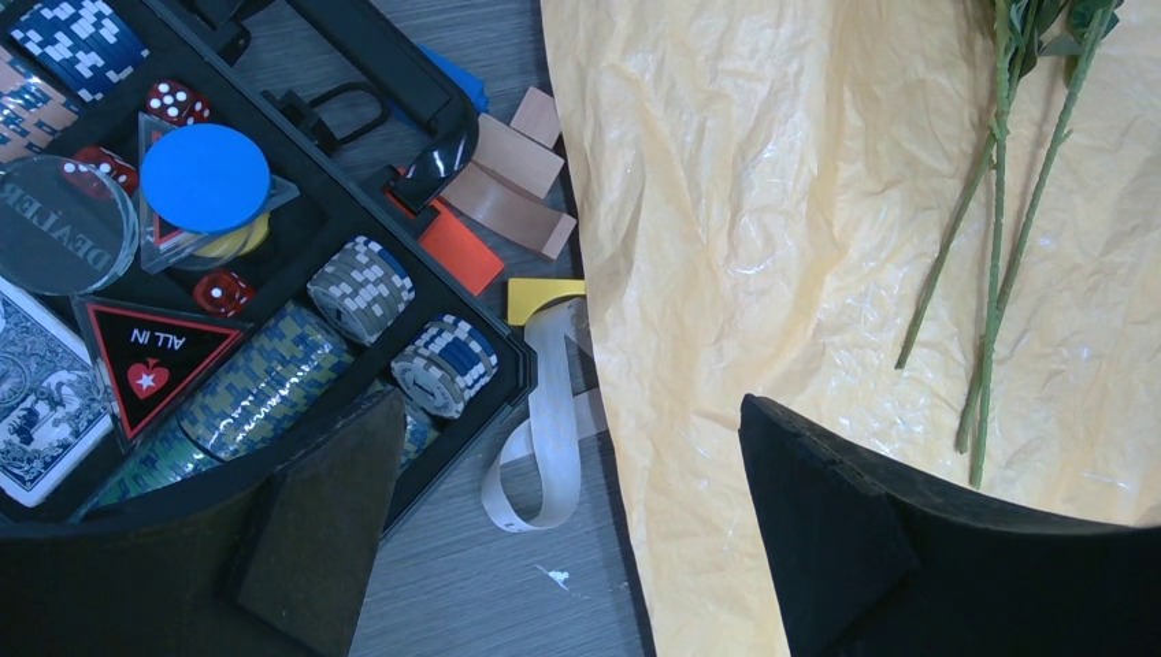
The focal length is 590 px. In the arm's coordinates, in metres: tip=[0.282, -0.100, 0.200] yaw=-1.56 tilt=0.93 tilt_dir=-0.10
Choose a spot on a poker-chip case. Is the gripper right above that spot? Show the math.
Poker-chip case: pixel (195, 37)
Spot straight below the gripper: (530, 383)
Gap right in the picture: about -0.150 m
Gap up in the picture: about 0.154 m
Picture right, in the arm's axes = (cos(yaw), sin(yaw)) = (cos(-1.56), sin(-1.56)) = (0.011, -1.000)
Picture up, in the arm's axes = (-sin(yaw), cos(yaw)) = (1.000, 0.011)
Move = gap right * picture right + gap up * picture up = -0.150 * (0.011, -1.000) + 0.154 * (1.000, 0.011) = (0.152, 0.152) m
Goal = tip + move = (0.282, -0.100) + (0.152, 0.152) = (0.434, 0.052) m
Distance to move = sqrt(0.152^2 + 0.152^2) = 0.215 m
Lined up (within 0.02 m)? 0.215 >= 0.02, so no
